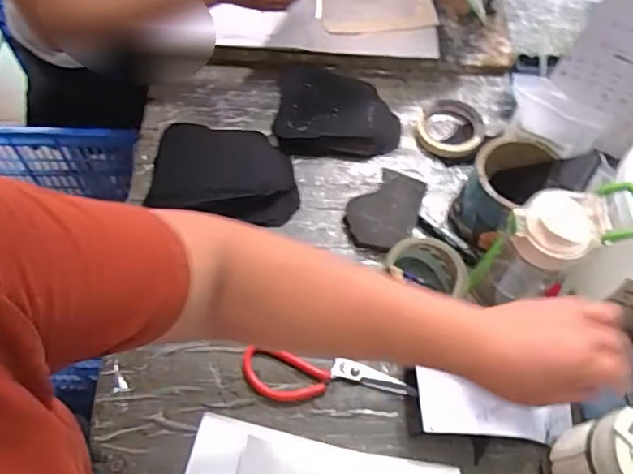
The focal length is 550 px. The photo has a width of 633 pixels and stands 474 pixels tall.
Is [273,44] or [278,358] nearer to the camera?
[278,358]

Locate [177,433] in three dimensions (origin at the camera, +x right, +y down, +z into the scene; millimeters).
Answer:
(-146, 205, 575)

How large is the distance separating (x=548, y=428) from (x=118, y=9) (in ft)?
2.301

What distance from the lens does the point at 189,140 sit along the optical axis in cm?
70.6

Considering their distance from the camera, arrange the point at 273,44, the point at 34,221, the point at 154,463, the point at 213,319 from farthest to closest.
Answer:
1. the point at 273,44
2. the point at 154,463
3. the point at 213,319
4. the point at 34,221

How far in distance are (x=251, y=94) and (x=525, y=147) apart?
38.0 centimetres

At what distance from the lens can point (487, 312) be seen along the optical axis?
42.9cm

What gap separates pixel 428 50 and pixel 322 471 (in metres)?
0.614

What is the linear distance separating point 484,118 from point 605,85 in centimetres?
19.3

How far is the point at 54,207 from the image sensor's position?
0.935ft

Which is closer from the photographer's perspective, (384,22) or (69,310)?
(69,310)

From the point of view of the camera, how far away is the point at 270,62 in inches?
32.07

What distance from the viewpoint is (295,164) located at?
2.450ft

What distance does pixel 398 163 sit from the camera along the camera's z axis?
2.469 feet

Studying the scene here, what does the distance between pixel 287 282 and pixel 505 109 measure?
55.4cm

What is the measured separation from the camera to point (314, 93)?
2.541 ft

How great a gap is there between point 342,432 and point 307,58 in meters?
0.527

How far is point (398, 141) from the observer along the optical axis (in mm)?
770

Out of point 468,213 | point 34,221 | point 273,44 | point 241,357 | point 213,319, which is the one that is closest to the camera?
point 34,221

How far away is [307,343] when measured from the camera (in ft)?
1.361

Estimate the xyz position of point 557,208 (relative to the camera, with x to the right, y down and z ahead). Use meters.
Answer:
(0.215, -0.025, 0.492)

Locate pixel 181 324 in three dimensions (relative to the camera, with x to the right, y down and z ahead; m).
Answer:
(-0.099, 0.064, 0.404)

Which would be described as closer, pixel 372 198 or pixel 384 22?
pixel 372 198
